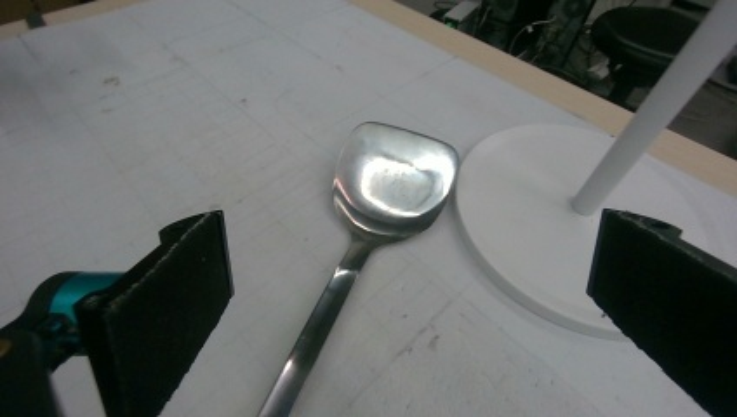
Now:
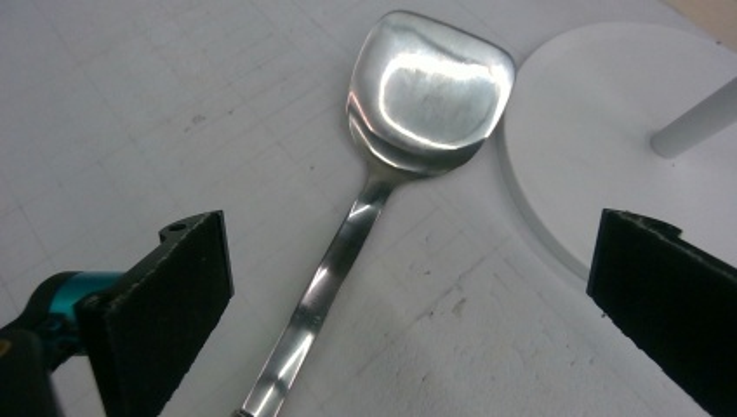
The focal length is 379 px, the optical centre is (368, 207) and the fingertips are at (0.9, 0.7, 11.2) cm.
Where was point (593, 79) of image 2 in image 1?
[521, 163]
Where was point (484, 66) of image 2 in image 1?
[434, 156]
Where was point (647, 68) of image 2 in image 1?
[560, 154]
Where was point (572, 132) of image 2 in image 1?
[511, 202]
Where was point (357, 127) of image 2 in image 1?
[341, 206]
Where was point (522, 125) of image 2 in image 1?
[471, 200]
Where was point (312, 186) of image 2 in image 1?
[306, 253]
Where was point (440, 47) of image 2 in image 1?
[401, 145]
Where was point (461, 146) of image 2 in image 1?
[423, 213]
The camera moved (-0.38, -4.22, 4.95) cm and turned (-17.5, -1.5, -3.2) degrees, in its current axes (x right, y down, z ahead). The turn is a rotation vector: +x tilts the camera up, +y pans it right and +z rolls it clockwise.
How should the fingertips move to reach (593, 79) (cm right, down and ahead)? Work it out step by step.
In image 1: (521, 163)
Lens distortion: small
Corrected for the turn = (521, 163) rotated by (17.5, 1.5, 3.2) degrees = (552, 46)
Disparity in x = 552 - 593 = -41 px
Pixels from centre = 552 - 368 = 184 px
Depth = (focal length × move right - pixels from centre × move ahead) / disparity = (379 × (-0.38) - 184 × 4.95) / (-41) = (-144.02 - 910.8) / (-41) = -1054.82 / (-41) = 25.7 cm
Right of the camera ≈ 15.4 cm
Down from the camera ≈ -8.8 cm
From the fingertips = (right, down, depth) - fingertips = (15.4, -8.8, 25.7) - (0.9, 0.7, 11.2) = (14.5, -9.5, 14.5) cm
Between the fingers? no
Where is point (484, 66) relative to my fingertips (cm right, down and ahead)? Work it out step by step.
In image 1: (434, 156)
Lens distortion: small
Corrected for the turn = (434, 156) rotated by (17.5, 1.5, 3.2) degrees = (458, 33)
Disparity in y = 33 - 66 = -33 px
Pixels from centre = 33 - 207 = -174 px
Depth = (focal length × move down - pixels from centre × move ahead) / disparity = (379 × (-4.22) - (-174) × 4.95) / (-33) = (-1599.38 - (-861.3)) / (-33) = -738.08 / (-33) = 22.4 cm
Right of the camera = (x - centre x) × depth / focal length = (484 - 368) × 22.4 / 379 = 6.9 cm
Down from the camera = (y - centre y) × depth / focal length = (66 - 207) × 22.4 / 379 = -8.3 cm
From the fingertips = (right, down, depth) - fingertips = (6.9, -8.3, 22.4) - (0.9, 0.7, 11.2) = (6.0, -9.0, 11.2) cm
Between the fingers? no
